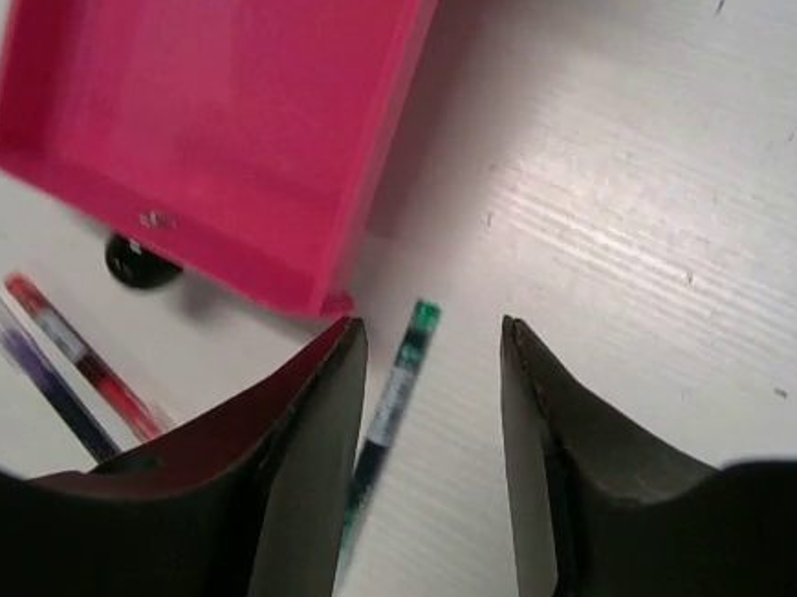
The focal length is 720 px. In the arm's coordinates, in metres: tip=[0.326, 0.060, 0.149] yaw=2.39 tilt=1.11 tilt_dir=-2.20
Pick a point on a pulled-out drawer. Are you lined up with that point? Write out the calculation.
Pulled-out drawer: pixel (224, 41)
Spot straight below the gripper: (530, 368)
Error right in the image ≈ -0.115 m
Error up in the image ≈ 0.127 m
Image right, in the arm's axes = (cos(yaw), sin(yaw)) = (cos(2.39), sin(2.39)) = (-0.731, 0.683)
Image up, in the arm's axes = (-sin(yaw), cos(yaw)) = (-0.683, -0.731)
Move = error right × image right + error up × image up = -0.115 × (-0.731, 0.683) + 0.127 × (-0.683, -0.731) = (-0.003, -0.171) m
Goal = tip + move = (0.326, 0.060) + (-0.003, -0.171) = (0.323, -0.111) m
Length of the move = √((-0.003)² + (-0.171)²) = 0.171 m
Lined up (within 0.02 m)? 0.171 ≥ 0.02, so no
